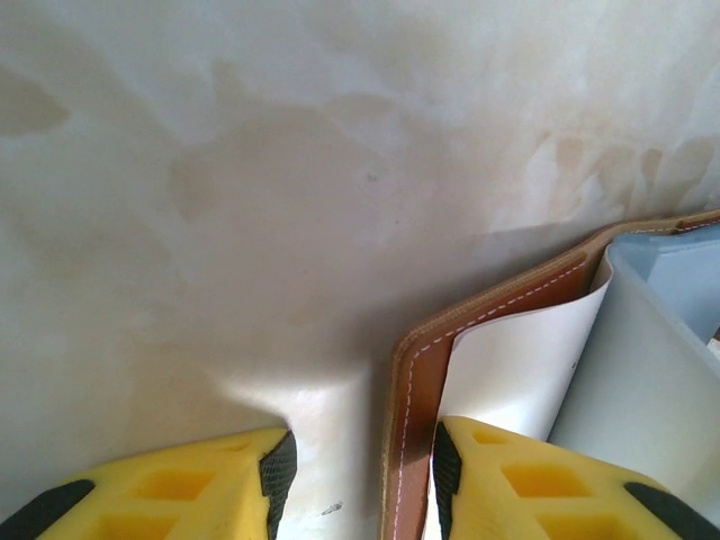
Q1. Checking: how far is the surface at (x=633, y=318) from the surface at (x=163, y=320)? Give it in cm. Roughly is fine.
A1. 10 cm

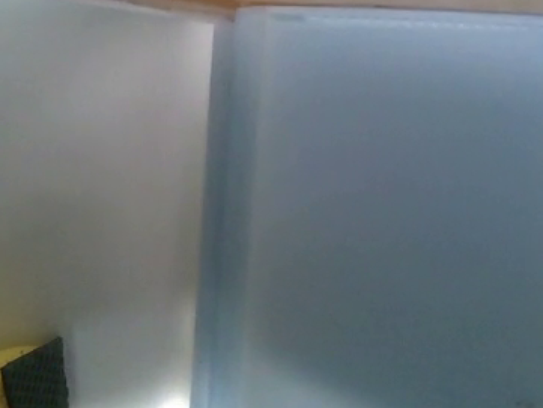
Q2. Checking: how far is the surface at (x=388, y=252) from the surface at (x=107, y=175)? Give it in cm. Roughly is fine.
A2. 5 cm

